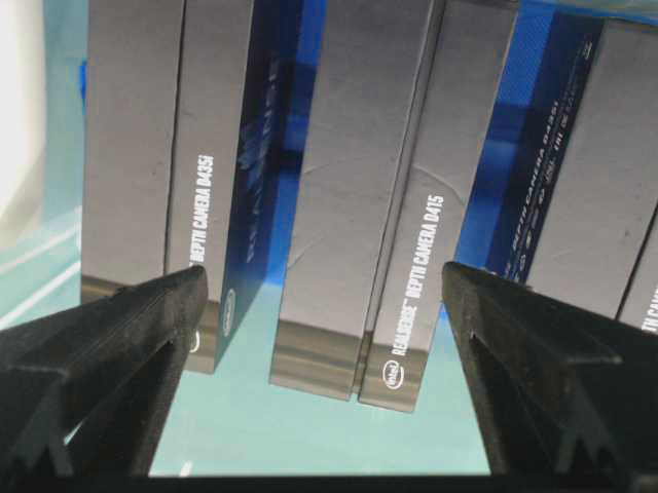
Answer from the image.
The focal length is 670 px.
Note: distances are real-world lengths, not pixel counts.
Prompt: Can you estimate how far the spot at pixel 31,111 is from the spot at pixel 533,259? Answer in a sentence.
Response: The vector from the spot at pixel 533,259 to the spot at pixel 31,111 has a length of 0.196 m.

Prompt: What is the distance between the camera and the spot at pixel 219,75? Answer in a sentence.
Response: The distance between the camera and the spot at pixel 219,75 comes out to 0.207 m.

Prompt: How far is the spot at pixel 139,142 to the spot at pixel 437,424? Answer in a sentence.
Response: The spot at pixel 139,142 and the spot at pixel 437,424 are 0.241 m apart.

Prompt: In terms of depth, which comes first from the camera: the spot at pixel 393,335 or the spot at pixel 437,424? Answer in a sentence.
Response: Comparing the spot at pixel 393,335 and the spot at pixel 437,424, the smaller distance from the camera belongs to the spot at pixel 393,335.

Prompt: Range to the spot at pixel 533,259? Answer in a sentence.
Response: The spot at pixel 533,259 lies at roughly 0.214 m from the camera.

